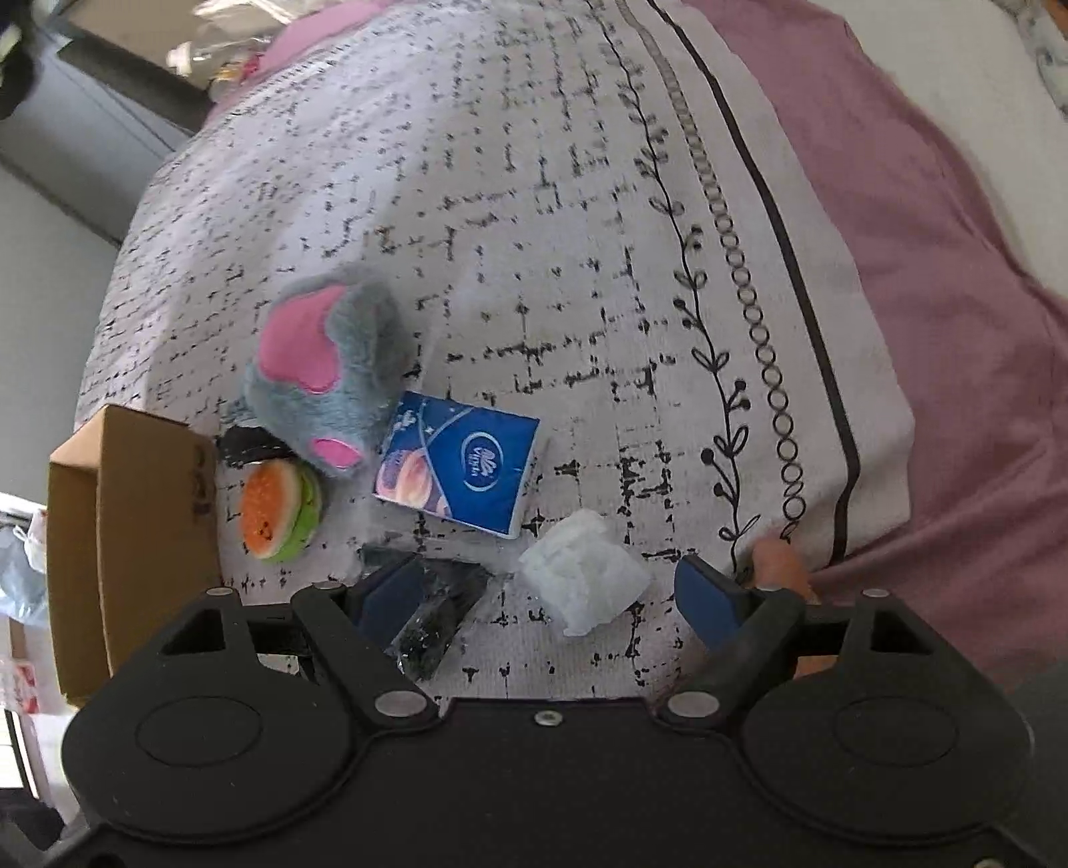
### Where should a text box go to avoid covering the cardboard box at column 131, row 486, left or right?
right

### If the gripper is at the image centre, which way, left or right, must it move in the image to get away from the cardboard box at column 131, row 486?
right

